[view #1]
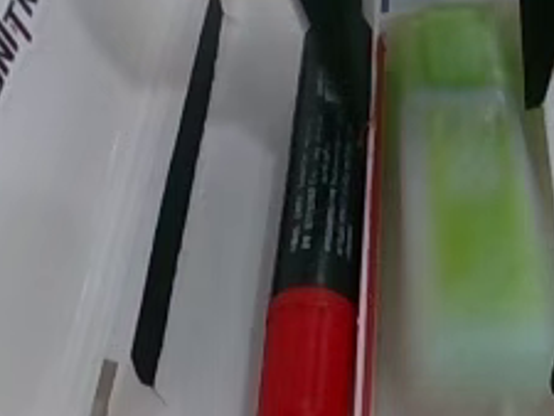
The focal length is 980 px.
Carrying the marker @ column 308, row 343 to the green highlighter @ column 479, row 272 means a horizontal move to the right in the frame.
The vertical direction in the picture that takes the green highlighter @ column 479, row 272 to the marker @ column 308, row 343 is down.
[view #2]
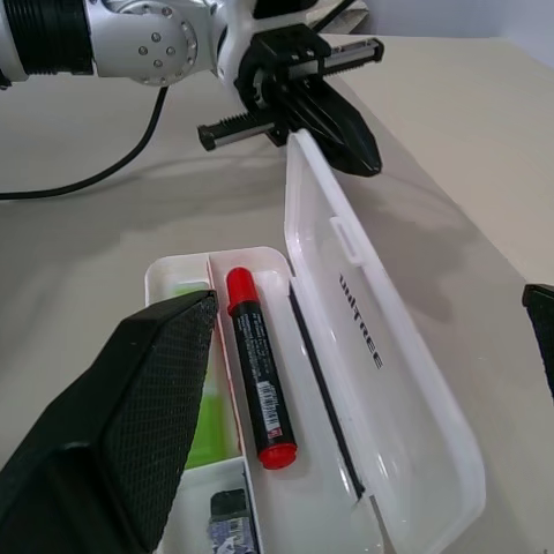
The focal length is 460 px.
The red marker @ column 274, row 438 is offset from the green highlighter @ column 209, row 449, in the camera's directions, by 3.1 centimetres right, 0.5 centimetres up and 0.1 centimetres forward.
